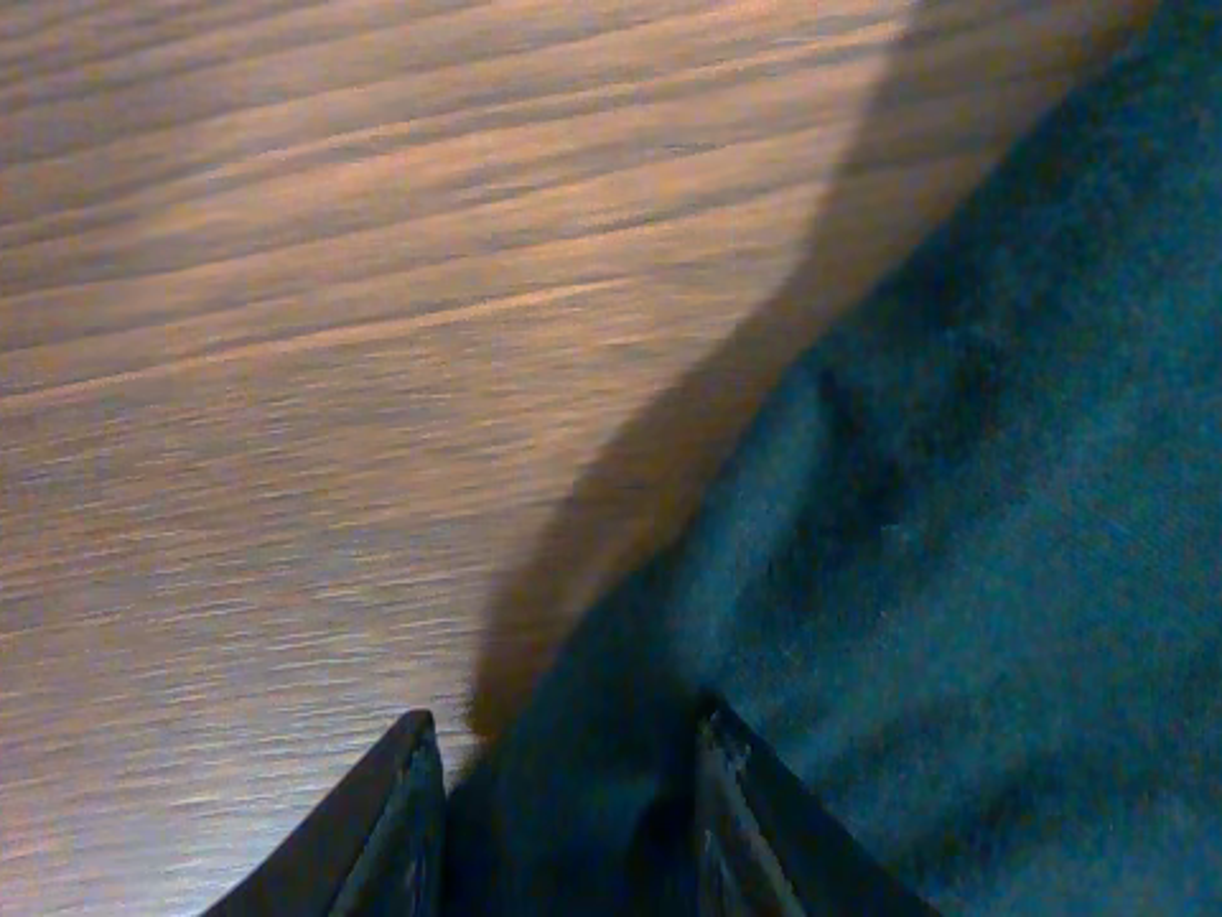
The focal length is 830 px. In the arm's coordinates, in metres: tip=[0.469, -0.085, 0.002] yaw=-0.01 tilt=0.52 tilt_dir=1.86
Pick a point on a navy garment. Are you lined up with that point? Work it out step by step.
Navy garment: pixel (1017, 587)
Where the gripper would land: (570, 751)
Gap right in the picture: about 0.051 m
Gap up in the picture: about 0.020 m
Picture right, in the arm's axes = (cos(yaw), sin(yaw)) = (cos(-0.01), sin(-0.01)) = (1.000, -0.010)
Picture up, in the arm's axes = (-sin(yaw), cos(yaw)) = (0.010, 1.000)
Move = gap right * picture right + gap up * picture up = 0.051 * (1.000, -0.010) + 0.020 * (0.010, 1.000) = (0.051, 0.019) m
New position = tip + move = (0.469, -0.085) + (0.051, 0.019) = (0.520, -0.066) m
Length of the move = sqrt(0.051^2 + 0.019^2) = 0.054 m
Lined up (within 0.02 m)? 0.054 >= 0.02, so no
